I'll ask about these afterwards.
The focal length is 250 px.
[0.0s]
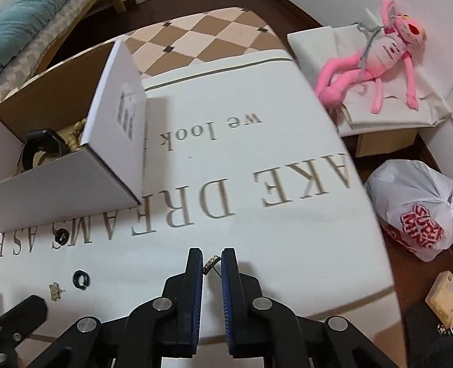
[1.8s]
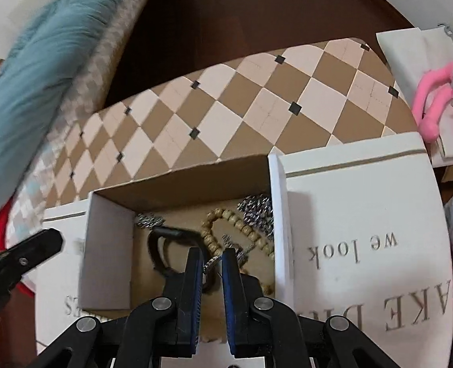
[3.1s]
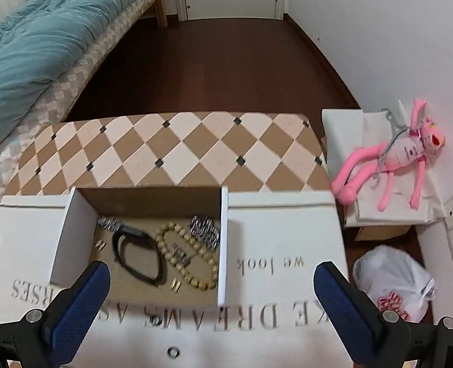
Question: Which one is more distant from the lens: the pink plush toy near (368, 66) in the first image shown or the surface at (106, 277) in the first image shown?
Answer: the pink plush toy near (368, 66) in the first image shown

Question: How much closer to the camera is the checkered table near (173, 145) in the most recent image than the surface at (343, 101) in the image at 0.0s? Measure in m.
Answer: 0.127 m

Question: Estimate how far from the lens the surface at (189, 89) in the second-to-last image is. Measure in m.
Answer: roughly 0.322 m

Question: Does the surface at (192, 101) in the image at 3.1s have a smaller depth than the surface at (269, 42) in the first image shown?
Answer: no

